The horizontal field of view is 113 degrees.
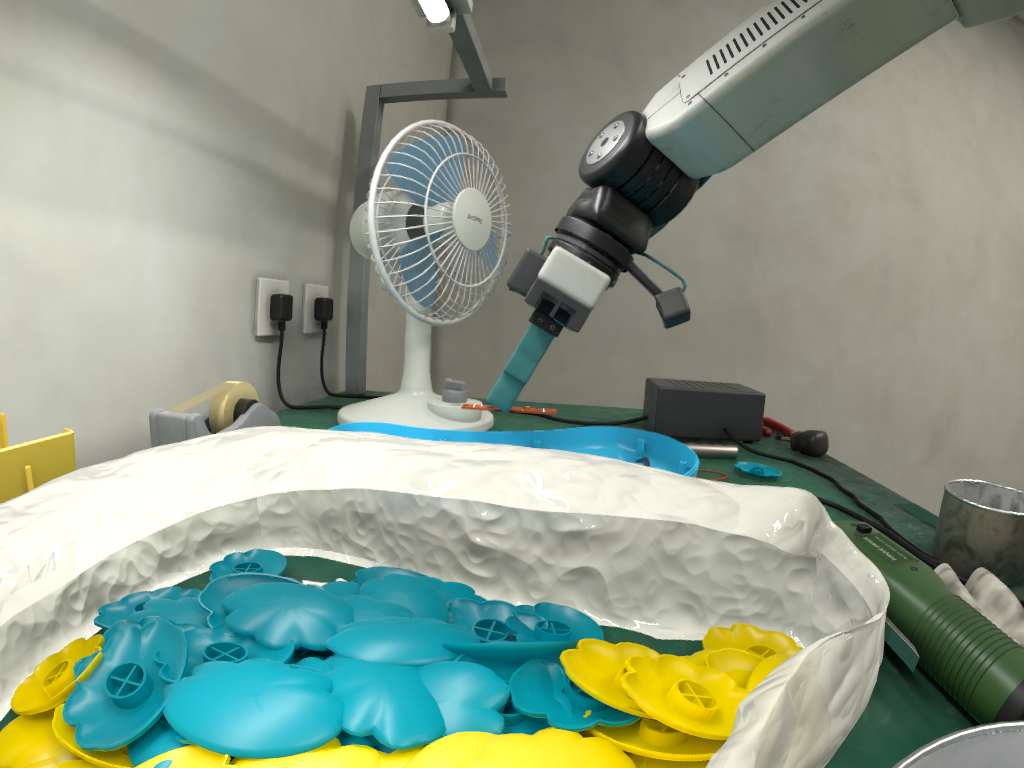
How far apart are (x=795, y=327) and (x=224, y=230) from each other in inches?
62.56

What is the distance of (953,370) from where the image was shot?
4.710 feet

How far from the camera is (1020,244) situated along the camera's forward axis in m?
1.326

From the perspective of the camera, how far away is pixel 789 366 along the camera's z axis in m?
1.520

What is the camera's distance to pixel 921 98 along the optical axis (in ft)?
4.344

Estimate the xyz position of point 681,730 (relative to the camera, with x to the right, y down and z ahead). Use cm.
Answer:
(4.7, 9.5, 11.5)

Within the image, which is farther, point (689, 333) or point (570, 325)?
point (689, 333)

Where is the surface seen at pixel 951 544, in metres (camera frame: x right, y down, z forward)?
(0.293, 0.107, 0.246)

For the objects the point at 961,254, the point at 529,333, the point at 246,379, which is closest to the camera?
the point at 529,333

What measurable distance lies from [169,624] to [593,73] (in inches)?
70.16

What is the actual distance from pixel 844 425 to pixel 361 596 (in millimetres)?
1781

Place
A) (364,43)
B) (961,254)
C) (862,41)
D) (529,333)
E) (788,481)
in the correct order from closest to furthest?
(862,41), (529,333), (788,481), (364,43), (961,254)

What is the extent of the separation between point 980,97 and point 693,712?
2.548 m

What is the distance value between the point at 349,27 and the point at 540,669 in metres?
1.063

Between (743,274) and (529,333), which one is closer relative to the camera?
(529,333)

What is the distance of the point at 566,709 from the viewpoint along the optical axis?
0.463 ft

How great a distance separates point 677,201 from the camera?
1.271 ft

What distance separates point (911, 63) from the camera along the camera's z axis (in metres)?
1.308

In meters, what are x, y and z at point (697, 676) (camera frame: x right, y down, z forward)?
(0.064, 0.101, 0.151)

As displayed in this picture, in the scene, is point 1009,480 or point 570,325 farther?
point 1009,480

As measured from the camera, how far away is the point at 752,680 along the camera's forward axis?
151 millimetres

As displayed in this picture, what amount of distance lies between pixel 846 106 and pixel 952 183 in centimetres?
53.2

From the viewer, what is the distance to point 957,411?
1.448 metres
